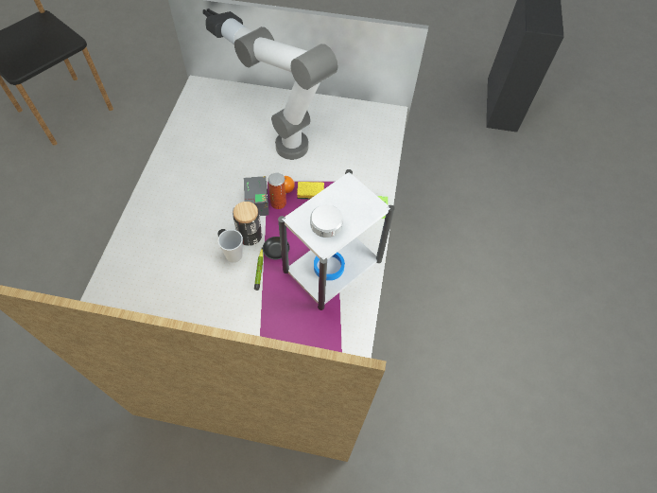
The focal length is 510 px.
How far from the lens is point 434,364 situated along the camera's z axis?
2.231 meters

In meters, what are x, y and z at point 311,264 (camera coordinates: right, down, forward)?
(-0.054, 0.055, 1.569)

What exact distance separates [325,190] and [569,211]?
1817mm

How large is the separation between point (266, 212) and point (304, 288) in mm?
304

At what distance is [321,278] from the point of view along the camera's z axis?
4.376 ft

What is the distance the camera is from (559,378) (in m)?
2.219

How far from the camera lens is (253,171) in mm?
1772

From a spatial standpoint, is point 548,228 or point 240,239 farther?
point 548,228

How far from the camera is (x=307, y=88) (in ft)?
4.656

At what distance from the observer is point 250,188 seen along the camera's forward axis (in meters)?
1.639

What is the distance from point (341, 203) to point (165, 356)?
1.950 ft

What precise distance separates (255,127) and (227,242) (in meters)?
0.538

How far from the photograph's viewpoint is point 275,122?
5.587 ft

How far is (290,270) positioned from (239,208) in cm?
24.3

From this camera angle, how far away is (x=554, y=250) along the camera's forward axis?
2559mm

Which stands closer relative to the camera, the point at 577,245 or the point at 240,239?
the point at 240,239

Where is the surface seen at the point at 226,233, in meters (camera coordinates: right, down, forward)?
(-0.313, -0.041, 1.535)

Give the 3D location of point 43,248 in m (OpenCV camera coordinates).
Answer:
(-1.419, 0.008, 2.466)

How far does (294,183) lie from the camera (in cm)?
171.0

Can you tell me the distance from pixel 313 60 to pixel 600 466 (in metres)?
1.890
